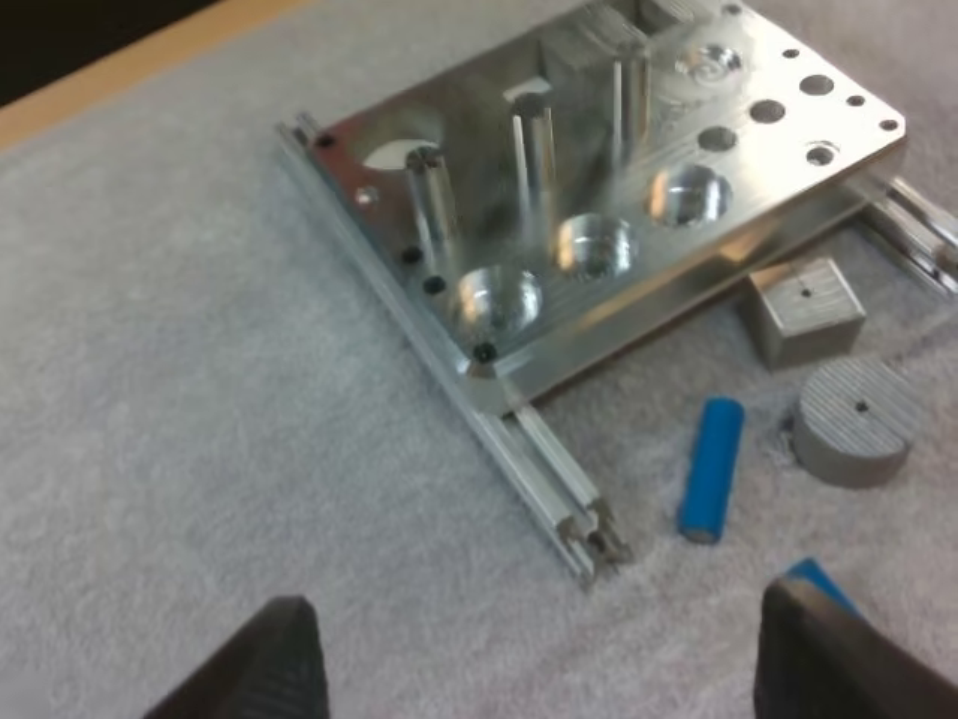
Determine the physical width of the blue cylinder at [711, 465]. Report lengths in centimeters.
1.8 centimeters
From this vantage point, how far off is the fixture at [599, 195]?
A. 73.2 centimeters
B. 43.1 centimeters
B. 43.1 centimeters
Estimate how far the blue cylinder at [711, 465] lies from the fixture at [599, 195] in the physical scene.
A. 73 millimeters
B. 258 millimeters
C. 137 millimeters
C. 137 millimeters
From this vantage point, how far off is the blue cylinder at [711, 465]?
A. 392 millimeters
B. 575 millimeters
A. 392 millimeters
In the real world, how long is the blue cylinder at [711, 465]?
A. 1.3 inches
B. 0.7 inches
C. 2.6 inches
C. 2.6 inches
